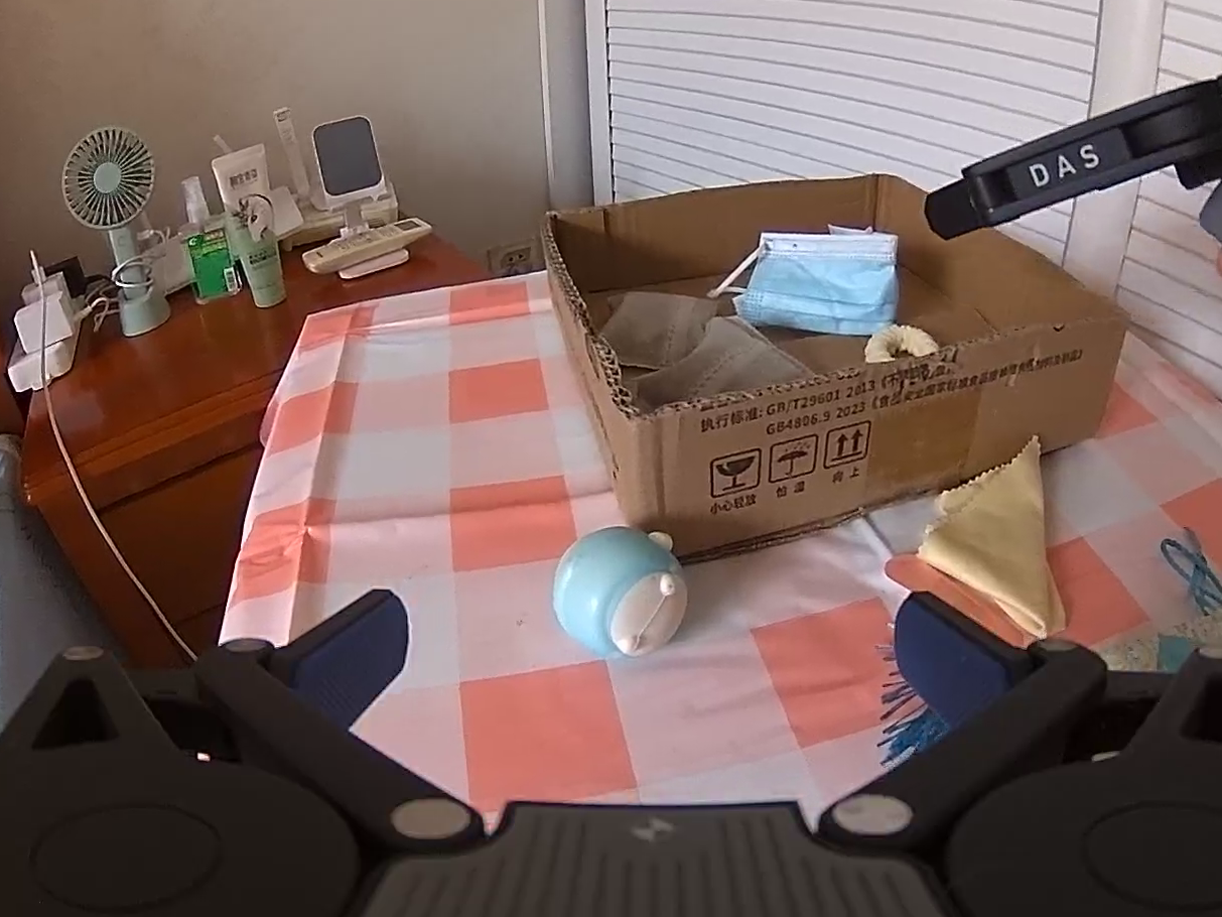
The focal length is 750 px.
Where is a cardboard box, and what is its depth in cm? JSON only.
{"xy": [729, 473], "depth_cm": 28.3}
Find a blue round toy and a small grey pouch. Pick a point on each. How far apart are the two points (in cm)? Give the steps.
Blue round toy: at (618, 581), depth ≈ 24.5 cm
Small grey pouch: at (651, 332), depth ≈ 39.8 cm
Offset in the image plane ≈ 10.1 cm
Depth offset = 39.8 − 24.5 = 15.3 cm
Straight-line distance = √(offset in the image plane² + depth offset²) = √(10.1² + 15.3²) = 18.3 cm
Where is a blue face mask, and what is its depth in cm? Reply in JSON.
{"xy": [808, 281], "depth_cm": 42.0}
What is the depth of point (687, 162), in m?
0.94
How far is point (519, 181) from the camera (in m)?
1.08
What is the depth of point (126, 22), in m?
0.63
